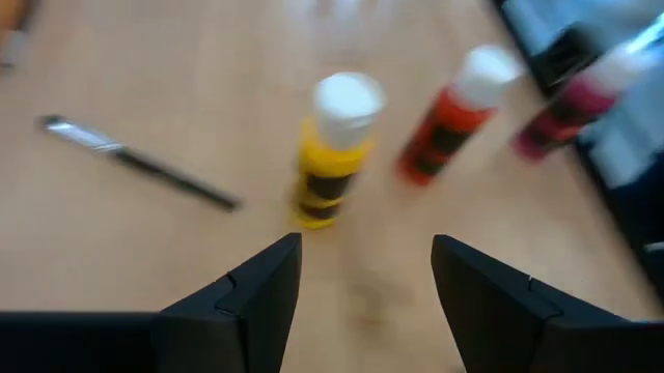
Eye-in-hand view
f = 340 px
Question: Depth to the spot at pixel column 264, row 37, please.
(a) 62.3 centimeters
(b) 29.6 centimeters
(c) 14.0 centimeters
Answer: b

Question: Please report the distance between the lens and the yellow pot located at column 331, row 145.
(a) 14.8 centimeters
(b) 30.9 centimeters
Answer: a

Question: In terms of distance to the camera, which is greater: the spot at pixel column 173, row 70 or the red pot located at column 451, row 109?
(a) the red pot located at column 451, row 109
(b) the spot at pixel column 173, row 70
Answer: b

